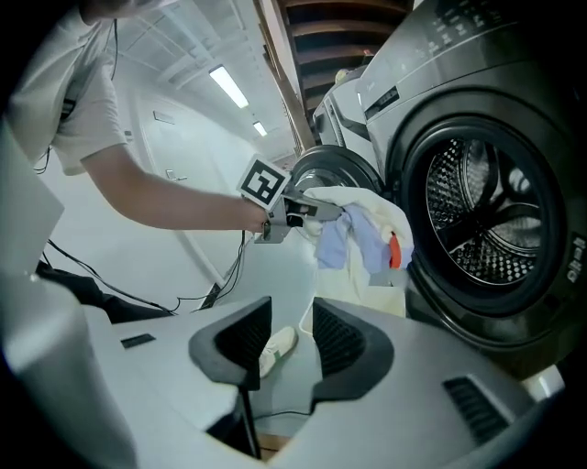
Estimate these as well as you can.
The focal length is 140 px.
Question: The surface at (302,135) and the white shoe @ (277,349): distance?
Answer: 192.1 cm

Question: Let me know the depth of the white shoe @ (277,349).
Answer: 49.4 cm

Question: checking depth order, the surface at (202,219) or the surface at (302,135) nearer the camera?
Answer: The surface at (202,219)

